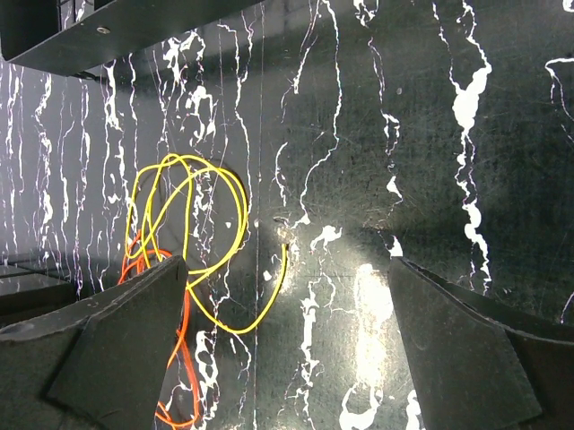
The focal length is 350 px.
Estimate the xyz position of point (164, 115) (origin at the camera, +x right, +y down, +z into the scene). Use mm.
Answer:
(-106, -87, 293)

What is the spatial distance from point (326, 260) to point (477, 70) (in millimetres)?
123

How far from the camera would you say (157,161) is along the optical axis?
30.2 cm

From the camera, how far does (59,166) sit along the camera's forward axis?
416mm

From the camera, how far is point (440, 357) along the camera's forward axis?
9.8 centimetres

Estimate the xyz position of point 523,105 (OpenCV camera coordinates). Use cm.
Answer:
(10.0, -4.9, 14.9)

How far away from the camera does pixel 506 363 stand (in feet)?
0.225

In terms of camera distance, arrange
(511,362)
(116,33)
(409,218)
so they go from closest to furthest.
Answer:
(511,362) → (409,218) → (116,33)

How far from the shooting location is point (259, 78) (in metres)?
0.233

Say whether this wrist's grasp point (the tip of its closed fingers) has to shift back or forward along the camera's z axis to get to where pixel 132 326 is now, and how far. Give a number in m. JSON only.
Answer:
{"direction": "back", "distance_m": 0.051}

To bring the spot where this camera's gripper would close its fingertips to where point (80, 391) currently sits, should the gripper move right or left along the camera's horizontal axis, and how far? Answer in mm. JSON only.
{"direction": "left", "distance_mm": 43}

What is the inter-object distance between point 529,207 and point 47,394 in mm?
174

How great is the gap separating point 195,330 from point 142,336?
0.617ft

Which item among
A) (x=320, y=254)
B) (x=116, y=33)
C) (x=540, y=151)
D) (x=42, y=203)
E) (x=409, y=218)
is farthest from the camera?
(x=42, y=203)

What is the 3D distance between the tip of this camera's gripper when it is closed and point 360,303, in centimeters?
6.9

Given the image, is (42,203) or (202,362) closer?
(202,362)

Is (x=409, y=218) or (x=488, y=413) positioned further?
(x=409, y=218)

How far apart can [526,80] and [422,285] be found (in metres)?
0.106

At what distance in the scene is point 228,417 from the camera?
0.263 meters

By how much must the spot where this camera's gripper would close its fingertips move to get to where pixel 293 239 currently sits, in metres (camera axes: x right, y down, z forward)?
(0.004, -0.006, 0.073)

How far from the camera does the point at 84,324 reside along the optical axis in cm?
7.8

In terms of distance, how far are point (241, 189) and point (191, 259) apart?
79 mm

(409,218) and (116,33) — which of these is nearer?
(409,218)

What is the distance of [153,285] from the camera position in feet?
0.374

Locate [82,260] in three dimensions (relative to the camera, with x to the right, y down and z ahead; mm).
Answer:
(-234, 47, 391)

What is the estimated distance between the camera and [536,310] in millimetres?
149

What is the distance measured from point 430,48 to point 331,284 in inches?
5.31
